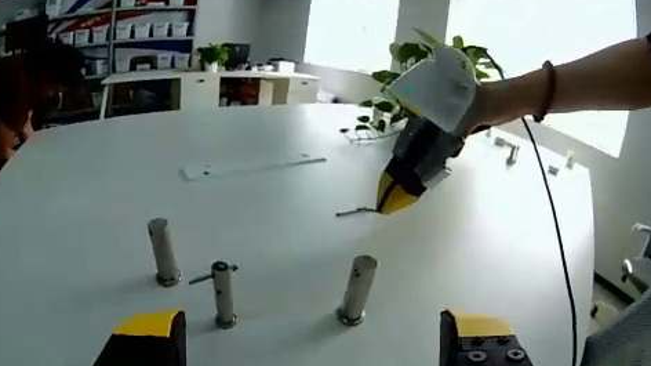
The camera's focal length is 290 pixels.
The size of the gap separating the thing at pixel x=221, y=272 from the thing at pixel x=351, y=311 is 86 millimetres.
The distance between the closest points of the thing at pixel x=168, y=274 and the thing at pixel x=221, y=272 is 60 millimetres.
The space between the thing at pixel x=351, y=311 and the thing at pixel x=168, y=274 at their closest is 149 millimetres.
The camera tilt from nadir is 66°.
